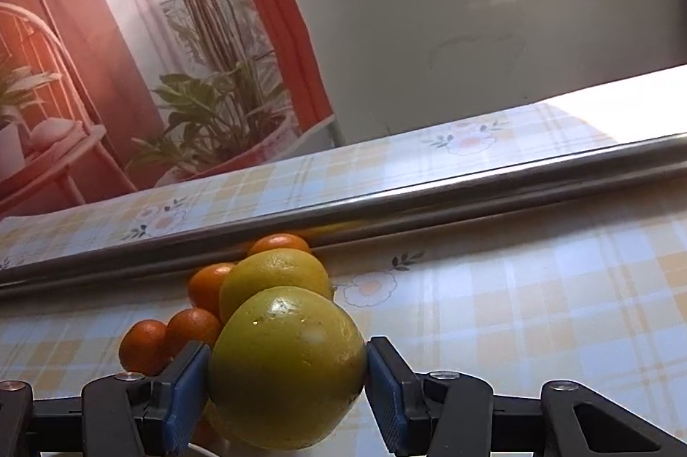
Question: Under the rule 'ignore the large yellow fruit near (285, 374) unless it is the nearer of it and the orange near (144, 353) to the lens', is the large yellow fruit near (285, 374) ignored?
(A) no
(B) yes
Answer: (A)

Question: Which fits the blank to make this true, farther from or closer to: 'the large yellow fruit near (285, 374) is ___ the camera than the orange near (144, 353)'?
(A) farther from
(B) closer to
Answer: (B)

Question: A cursor meant for the orange near (144, 353) was placed on the large yellow fruit near (285, 374) by mistake. Which direction, as seen in this photo, corrects it: left or right?
(A) left
(B) right
Answer: (A)

Question: If the large yellow fruit near (285, 374) were stacked directly on top of the orange near (144, 353), which way would the large yellow fruit near (285, 374) have to shift sideways in the image: right or left?
(A) right
(B) left
Answer: (B)

